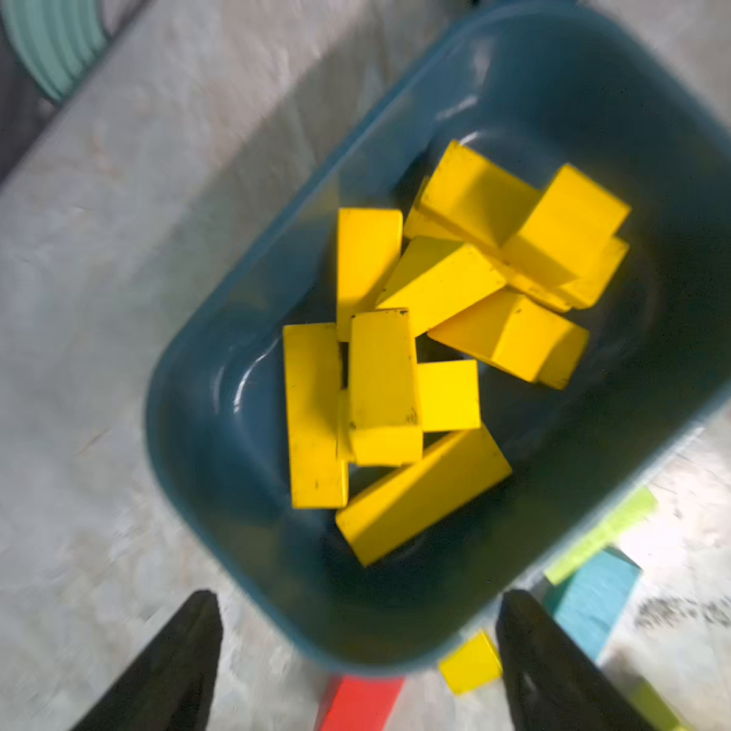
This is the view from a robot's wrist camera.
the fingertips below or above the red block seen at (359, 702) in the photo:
Above
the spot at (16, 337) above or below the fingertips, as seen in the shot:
Above
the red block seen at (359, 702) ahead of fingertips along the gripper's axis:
5.1 centimetres
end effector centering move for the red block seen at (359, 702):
Right 0.0 centimetres / down 14.4 centimetres
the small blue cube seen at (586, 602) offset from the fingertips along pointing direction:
7.3 centimetres
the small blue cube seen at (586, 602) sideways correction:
Right 11.6 centimetres
